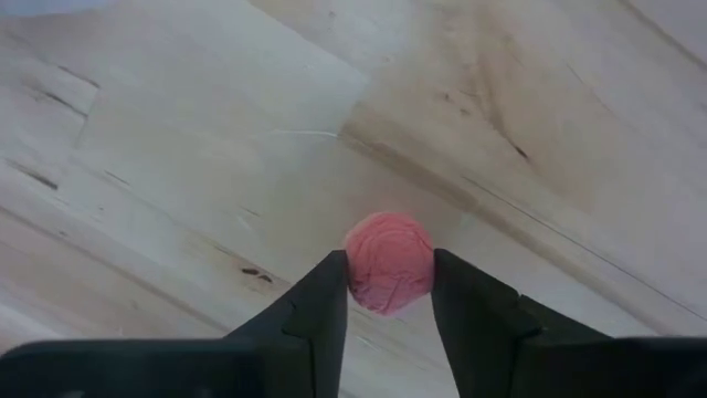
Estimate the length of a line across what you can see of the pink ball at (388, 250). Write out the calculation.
Physical size ≈ 2.9 cm
Endpoints: (384, 213), (395, 311)
Size in the image = sqrt((395 - 384)^2 + (311 - 213)^2) = 99 px
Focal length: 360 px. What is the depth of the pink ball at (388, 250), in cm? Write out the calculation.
Depth = focal length * physical size / size in the image = 360 * 2.9 / 99 = 10.5 cm
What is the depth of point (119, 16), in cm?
10.9
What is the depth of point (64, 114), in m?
0.12
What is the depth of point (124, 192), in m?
0.12
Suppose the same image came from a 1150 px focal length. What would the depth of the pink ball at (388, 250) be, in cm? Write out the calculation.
Depth = focal length * physical size / size in the image = 1150 * 2.9 / 99 = 33.7 cm
